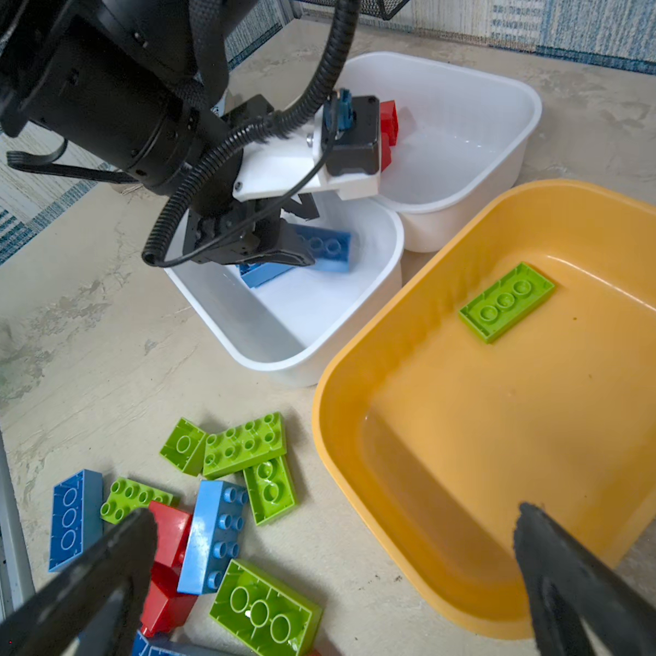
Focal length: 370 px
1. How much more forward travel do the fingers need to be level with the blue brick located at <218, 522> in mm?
Looks like 107 mm.
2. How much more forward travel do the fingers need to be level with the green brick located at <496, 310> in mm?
Looks like 190 mm.
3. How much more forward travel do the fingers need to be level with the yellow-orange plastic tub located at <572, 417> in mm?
Looks like 126 mm.
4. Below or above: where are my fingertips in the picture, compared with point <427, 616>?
In the picture, the fingertips are above point <427, 616>.
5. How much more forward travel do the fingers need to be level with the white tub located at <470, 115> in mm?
Looks like 353 mm.
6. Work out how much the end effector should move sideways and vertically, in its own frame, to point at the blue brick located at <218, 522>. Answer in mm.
The in-plane displacement from the gripper axis to the blue brick located at <218, 522> amounts to 77 mm to the left and 140 mm down.
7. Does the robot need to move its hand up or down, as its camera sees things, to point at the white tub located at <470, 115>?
Up in the wrist-cam view.
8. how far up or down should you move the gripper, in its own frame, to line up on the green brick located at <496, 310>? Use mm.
The up/down offset of the green brick located at <496, 310> from the tool axis, in the end effector's frame, is 30 mm down.
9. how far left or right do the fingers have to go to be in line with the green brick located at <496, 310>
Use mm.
124 mm to the right, approximately.
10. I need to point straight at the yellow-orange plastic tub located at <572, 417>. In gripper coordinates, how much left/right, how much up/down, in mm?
Move the gripper 157 mm to the right and 73 mm down.
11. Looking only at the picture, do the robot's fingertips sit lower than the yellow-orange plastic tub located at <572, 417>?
Yes.
